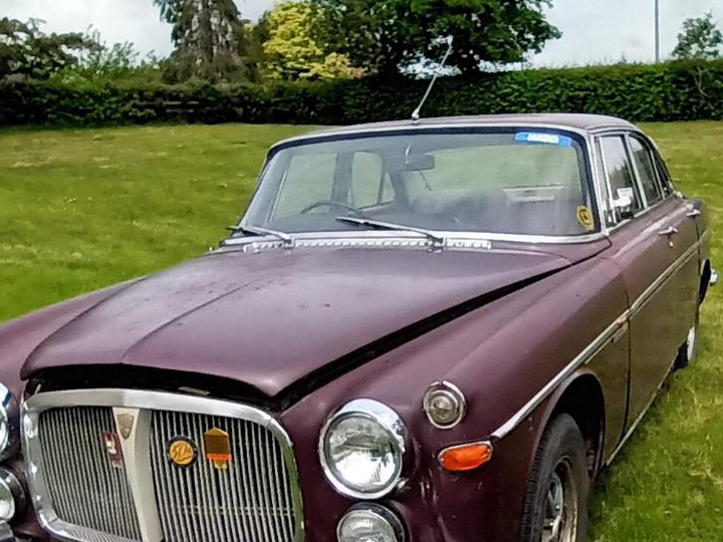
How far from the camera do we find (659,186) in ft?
17.1

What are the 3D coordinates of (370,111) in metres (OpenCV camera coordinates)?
(0.36, -4.75, 29.35)

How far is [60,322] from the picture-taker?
3447mm

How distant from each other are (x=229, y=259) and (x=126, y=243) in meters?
7.96

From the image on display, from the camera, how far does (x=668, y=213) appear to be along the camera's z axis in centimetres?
499

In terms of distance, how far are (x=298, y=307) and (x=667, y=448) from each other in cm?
224

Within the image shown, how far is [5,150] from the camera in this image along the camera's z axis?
2210cm

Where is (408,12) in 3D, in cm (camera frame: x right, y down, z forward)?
(161, -818, 3110)

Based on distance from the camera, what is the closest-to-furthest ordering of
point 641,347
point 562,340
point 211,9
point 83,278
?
point 562,340 → point 641,347 → point 83,278 → point 211,9

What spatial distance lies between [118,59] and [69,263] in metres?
40.4

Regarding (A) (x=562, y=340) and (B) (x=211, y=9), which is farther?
(B) (x=211, y=9)

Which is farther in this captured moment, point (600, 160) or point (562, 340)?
point (600, 160)

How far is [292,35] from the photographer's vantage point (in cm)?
4608

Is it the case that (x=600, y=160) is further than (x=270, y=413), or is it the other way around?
(x=600, y=160)

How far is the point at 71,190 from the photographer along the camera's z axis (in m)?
15.8

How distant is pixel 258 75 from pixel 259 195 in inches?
1642

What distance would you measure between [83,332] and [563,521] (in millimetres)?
1586

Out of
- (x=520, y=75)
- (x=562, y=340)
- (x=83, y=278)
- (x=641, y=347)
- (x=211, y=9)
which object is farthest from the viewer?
(x=211, y=9)

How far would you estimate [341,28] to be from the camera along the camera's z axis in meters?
33.3

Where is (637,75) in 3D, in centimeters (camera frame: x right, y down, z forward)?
(773, -542, 2628)

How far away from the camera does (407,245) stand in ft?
12.1

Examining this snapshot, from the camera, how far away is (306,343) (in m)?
2.58

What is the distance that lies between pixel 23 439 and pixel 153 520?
505mm
